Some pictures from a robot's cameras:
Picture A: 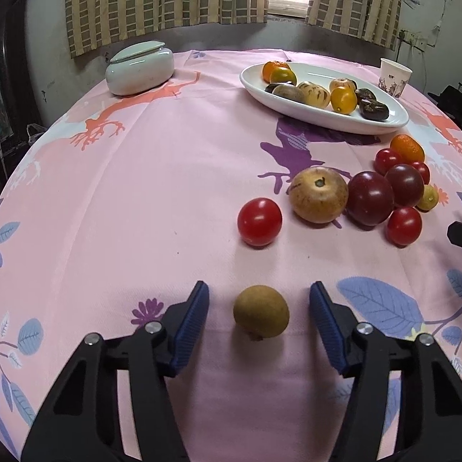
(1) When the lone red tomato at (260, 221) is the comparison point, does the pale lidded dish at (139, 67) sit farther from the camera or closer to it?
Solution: Farther.
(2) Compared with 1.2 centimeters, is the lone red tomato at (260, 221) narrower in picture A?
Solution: No.
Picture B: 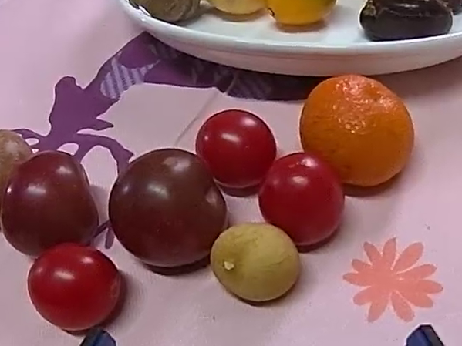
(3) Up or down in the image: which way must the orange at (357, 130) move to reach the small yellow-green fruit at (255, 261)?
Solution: Down.
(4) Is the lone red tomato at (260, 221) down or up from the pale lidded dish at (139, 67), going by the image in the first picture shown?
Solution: Down.
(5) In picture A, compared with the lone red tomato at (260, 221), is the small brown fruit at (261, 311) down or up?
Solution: Down.
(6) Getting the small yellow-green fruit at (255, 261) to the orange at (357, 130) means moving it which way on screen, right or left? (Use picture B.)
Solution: Right.
